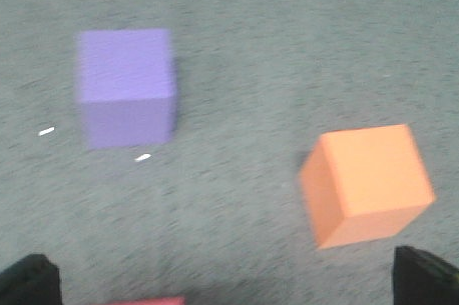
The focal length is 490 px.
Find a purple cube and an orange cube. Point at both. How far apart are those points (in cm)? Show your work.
Purple cube: at (126, 96), depth ≈ 32.2 cm
Orange cube: at (367, 186), depth ≈ 31.1 cm
Gap across the image ≈ 16.5 cm
Depth gap = 32.2 − 31.1 = 1.1 cm
Distance = √(gap across the image² + depth gap²) = √(16.5² + 1.1²) = 16.5 cm
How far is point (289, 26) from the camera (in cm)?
45.3
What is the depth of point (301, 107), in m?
0.412
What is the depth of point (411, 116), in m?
0.421
